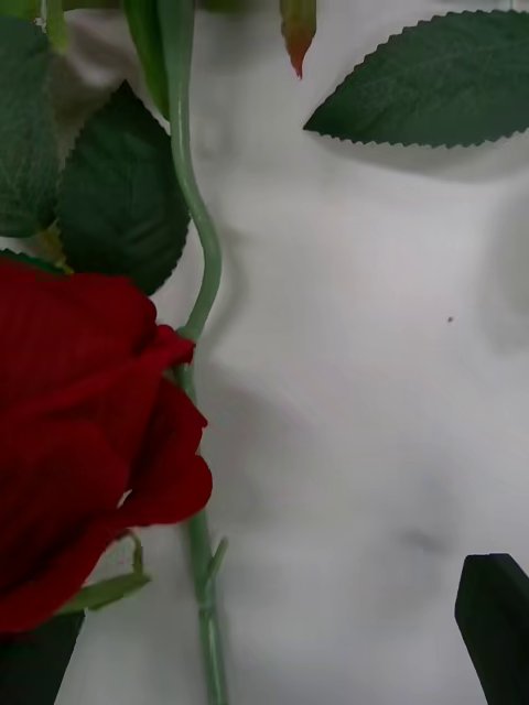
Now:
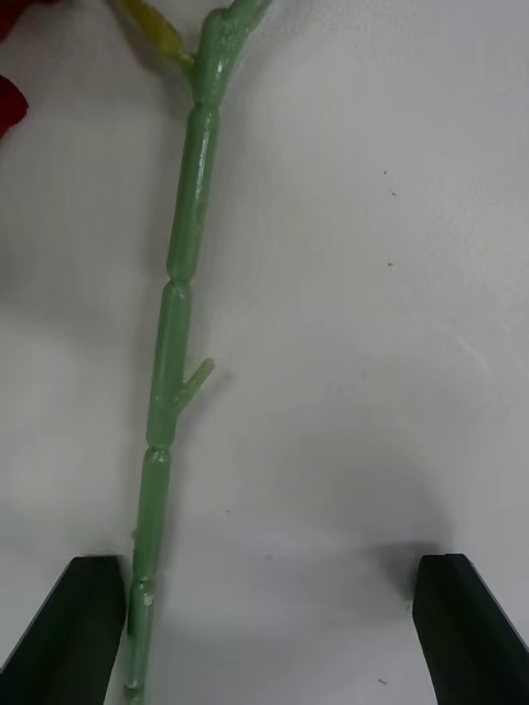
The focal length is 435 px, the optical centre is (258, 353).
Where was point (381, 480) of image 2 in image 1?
[316, 588]
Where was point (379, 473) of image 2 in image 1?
[312, 582]
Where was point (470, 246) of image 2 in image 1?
[336, 405]
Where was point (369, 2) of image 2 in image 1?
[231, 270]
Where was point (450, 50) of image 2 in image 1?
[288, 286]
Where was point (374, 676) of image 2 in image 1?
out of view
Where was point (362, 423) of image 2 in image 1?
[289, 543]
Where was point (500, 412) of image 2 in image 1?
[396, 524]
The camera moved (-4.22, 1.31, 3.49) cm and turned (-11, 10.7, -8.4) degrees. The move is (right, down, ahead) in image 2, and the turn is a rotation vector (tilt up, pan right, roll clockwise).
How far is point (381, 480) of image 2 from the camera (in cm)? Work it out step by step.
In image 1: (316, 588)
Lens distortion: small
Without the rotation = (316, 588) rotated by (11, -10.7, 8.4) degrees = (207, 489)
Shift in x = 207 − 381 = -174 px
Pixels from centre = 207 − 258 = -51 px
Depth = (focal length × move right − pixels from centre × move ahead) / shift = (435 × (-4.22) − (-51) × 3.49) / (-174) = (-1835.7 − (-177.99)) / (-174) = -1657.71 / (-174) = 9.5 cm
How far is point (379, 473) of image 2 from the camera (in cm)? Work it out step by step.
In image 1: (312, 582)
Lens distortion: small
Without the rotation = (312, 582) rotated by (11, -10.7, 8.4) degrees = (204, 483)
Shift in x = 204 − 379 = -175 px
Pixels from centre = 204 − 258 = -54 px
Depth = (focal length × move right − pixels from centre × move ahead) / shift = (435 × (-4.22) − (-54) × 3.49) / (-175) = (-1835.7 − (-188.46)) / (-175) = -1647.24 / (-175) = 9.4 cm
